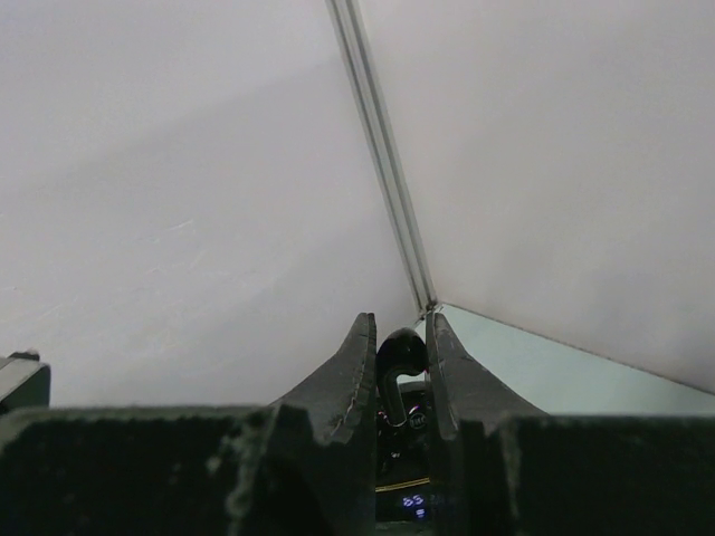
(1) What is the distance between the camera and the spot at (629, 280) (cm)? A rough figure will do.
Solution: Roughly 56 cm
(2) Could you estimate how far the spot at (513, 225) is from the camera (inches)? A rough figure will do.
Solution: Roughly 26 in
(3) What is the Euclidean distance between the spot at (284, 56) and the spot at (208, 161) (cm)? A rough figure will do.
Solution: Roughly 17 cm
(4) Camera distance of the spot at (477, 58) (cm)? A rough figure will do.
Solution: Roughly 57 cm
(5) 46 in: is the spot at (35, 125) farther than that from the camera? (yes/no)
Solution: No
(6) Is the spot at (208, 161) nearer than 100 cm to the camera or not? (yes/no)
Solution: Yes
